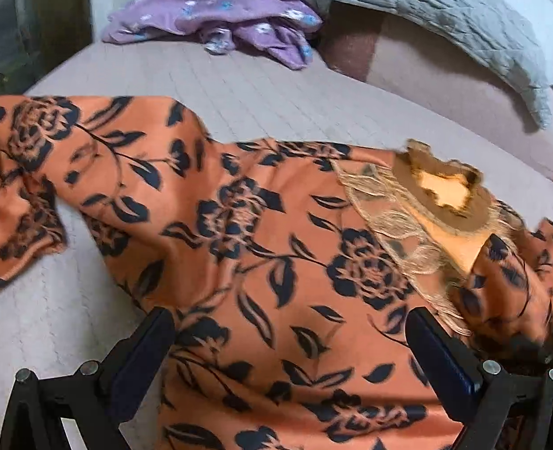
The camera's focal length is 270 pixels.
(1) Say which is nearer to the lens: the spot at pixel column 288, row 426 or the spot at pixel column 302, row 209. Reply in plain English.
Solution: Between the spot at pixel column 288, row 426 and the spot at pixel column 302, row 209, the one closer to the camera is the spot at pixel column 288, row 426.
(2) Report the depth value at the spot at pixel column 399, row 130. Reply in plain English.
Solution: The distance from the camera to the spot at pixel column 399, row 130 is 30.7 cm.
(3) Which is at less depth: the spot at pixel column 218, row 106 or the spot at pixel column 443, row 52? Reply in plain English.
Solution: Looking at the spot at pixel column 218, row 106 and the spot at pixel column 443, row 52, the camera sits closer to the spot at pixel column 218, row 106.
(4) What's the camera depth reading for the spot at pixel column 105, row 295? Reply in plain English.
Solution: In this image, the depth of the spot at pixel column 105, row 295 is roughly 12.9 cm.
